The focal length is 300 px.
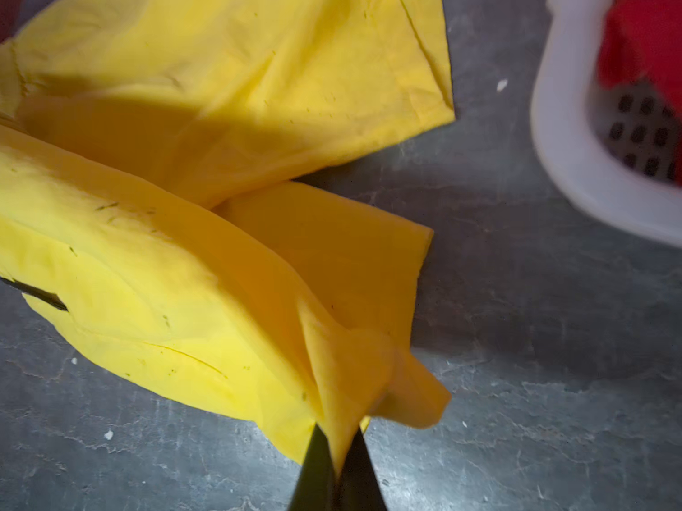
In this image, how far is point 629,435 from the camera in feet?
0.515

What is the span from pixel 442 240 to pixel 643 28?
12.4 cm

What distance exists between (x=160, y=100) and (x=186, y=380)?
0.772 ft

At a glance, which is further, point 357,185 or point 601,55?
point 357,185

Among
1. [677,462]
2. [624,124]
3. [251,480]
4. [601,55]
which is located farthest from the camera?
[251,480]

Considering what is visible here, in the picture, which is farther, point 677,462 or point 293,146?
point 293,146

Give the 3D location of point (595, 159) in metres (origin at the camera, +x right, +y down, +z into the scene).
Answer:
(0.074, -0.026, 0.091)

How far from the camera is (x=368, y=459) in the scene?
73mm

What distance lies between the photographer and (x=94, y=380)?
0.274 m

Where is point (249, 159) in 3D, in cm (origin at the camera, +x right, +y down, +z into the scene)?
(-7.4, -7.2, 24.0)

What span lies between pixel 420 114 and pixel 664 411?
202 mm

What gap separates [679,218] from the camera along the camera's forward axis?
0.083 m

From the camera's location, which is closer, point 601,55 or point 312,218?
point 601,55

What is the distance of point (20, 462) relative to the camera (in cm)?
28.7

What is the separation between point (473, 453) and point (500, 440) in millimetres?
17

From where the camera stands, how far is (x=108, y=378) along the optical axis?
0.269 metres

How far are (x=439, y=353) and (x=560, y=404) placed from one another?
0.212ft

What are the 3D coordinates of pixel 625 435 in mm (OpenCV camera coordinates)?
(143, 85, 157)

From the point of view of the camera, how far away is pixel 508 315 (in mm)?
181

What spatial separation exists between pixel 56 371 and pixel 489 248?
40.2 cm

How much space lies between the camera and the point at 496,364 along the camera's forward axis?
17.9 cm

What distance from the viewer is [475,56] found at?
21.1 cm

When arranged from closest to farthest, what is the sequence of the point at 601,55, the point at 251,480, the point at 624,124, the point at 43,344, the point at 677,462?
the point at 601,55
the point at 677,462
the point at 624,124
the point at 251,480
the point at 43,344
